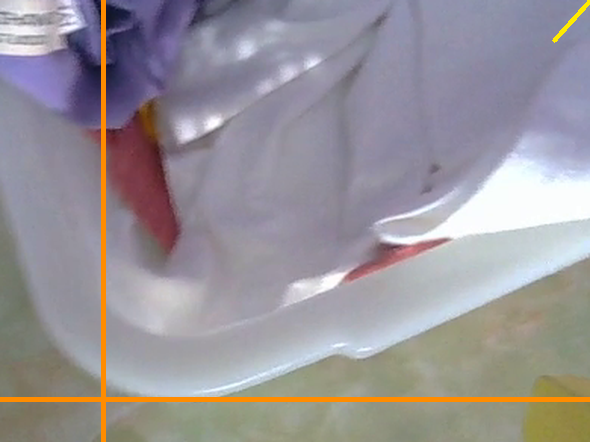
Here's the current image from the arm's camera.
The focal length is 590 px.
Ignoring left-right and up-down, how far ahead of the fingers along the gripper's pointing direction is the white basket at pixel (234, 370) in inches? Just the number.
1.3
